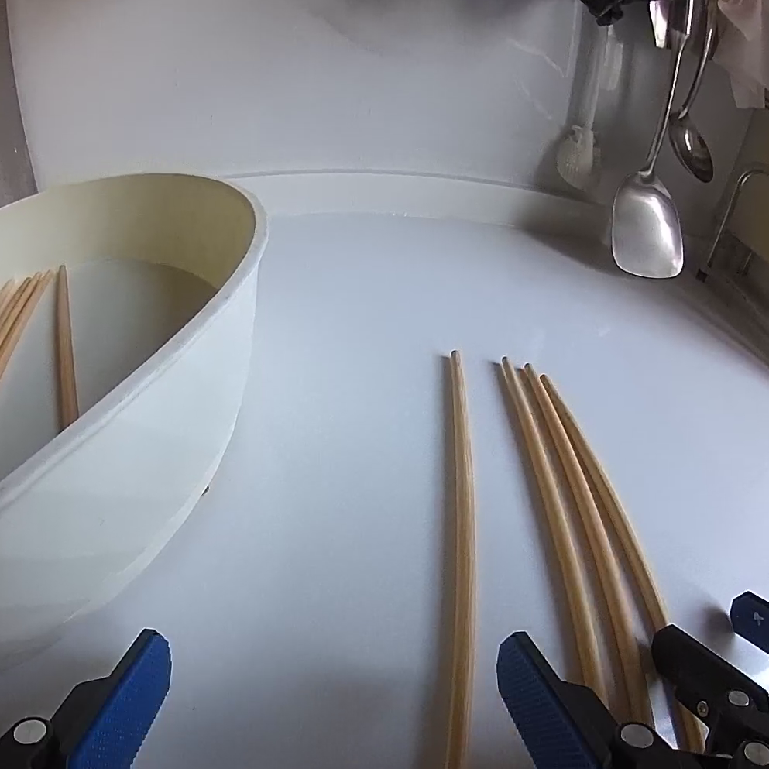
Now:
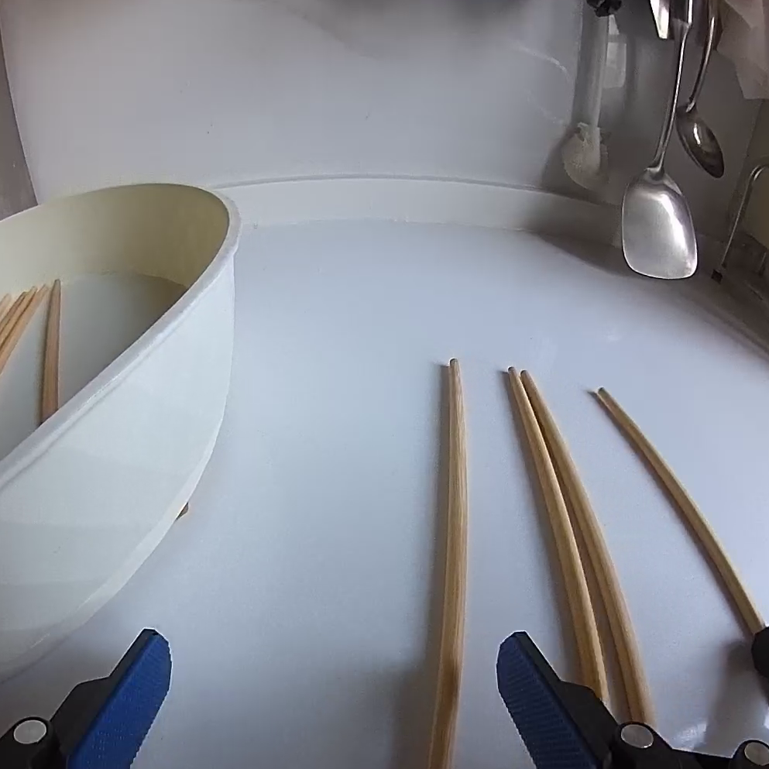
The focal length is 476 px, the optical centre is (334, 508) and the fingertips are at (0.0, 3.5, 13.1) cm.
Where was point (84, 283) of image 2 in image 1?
[91, 270]
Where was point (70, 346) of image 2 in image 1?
[81, 333]
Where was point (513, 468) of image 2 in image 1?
[508, 458]
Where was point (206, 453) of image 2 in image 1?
[222, 447]
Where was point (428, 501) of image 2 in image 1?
[434, 488]
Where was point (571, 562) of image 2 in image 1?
[568, 558]
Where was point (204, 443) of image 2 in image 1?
[227, 432]
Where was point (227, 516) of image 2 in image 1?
[235, 510]
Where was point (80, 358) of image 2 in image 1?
[94, 345]
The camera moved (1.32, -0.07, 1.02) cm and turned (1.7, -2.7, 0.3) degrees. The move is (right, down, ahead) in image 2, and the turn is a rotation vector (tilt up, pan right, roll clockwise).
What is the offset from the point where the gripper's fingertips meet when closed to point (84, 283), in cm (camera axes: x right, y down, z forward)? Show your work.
Match in image 1: (91, 270)
Lens distortion: noticeable, but triangulation still works here
Without the rotation = (91, 270) rotated by (-1.7, 2.7, -0.3) degrees = (121, 294)
Shift in x = 121 − 84 = 37 px
Pixels from centre = 121 − 334 = -213 px
Depth = (focal length × move right − pixels from centre × move ahead) / shift = (476 × 1.32 − (-213) × 1.02) / 37 = (628.32 − (-217.26)) / 37 = 845.58 / 37 = 22.9 cm
Right of the camera ≈ -14.7 cm
Down from the camera ≈ -13.3 cm
From the fingertips = (right, down, depth) − fingertips = (-14.7, -13.3, 22.9) − (0.0, 3.5, 13.1) = (-14.7, -16.8, 9.8) cm
Between the fingers? no
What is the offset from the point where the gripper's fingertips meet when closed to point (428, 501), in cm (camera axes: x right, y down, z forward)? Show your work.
Match in image 1: (434, 488)
Lens distortion: small
Without the rotation = (434, 488) rotated by (-1.7, 2.7, -0.3) degrees = (458, 501)
Shift in x = 458 − 428 = 30 px
Pixels from centre = 458 − 334 = 124 px
Depth = (focal length × move right − pixels from centre × move ahead) / shift = (476 × 1.32 − 124 × 1.02) / 30 = (628.32 − 126.48) / 30 = 501.84 / 30 = 16.7 cm
Right of the camera = (x − centre x) × depth / focal length = (428 − 334) × 16.7 / 476 = 3.3 cm
Down from the camera = (y − centre y) × depth / focal length = (501 − 508) × 16.7 / 476 = -0.2 cm
From the fingertips = (right, down, depth) − fingertips = (3.3, -0.2, 16.7) − (0.0, 3.5, 13.1) = (3.3, -3.7, 3.6) cm
Between the fingers? no
